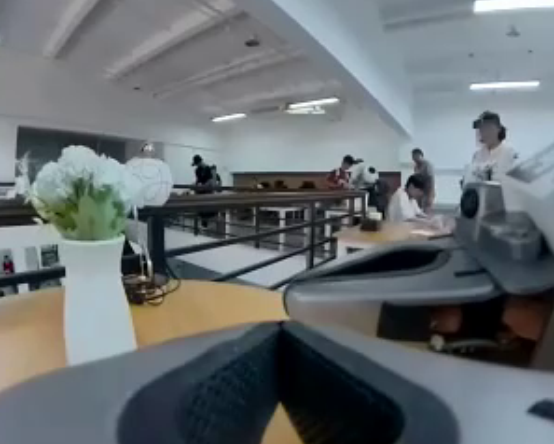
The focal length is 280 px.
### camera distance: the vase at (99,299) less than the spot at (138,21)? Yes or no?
Yes

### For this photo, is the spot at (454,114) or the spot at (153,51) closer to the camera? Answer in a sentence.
The spot at (153,51) sits closer.

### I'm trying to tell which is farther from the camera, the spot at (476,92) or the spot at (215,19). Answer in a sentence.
The spot at (476,92) sits farther back.

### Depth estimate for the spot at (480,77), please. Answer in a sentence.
I'd say 4.36 m.

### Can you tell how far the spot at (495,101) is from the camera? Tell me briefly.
Somewhere near 4.62 m.

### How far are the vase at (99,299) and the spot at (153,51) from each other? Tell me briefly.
roughly 5.27 m

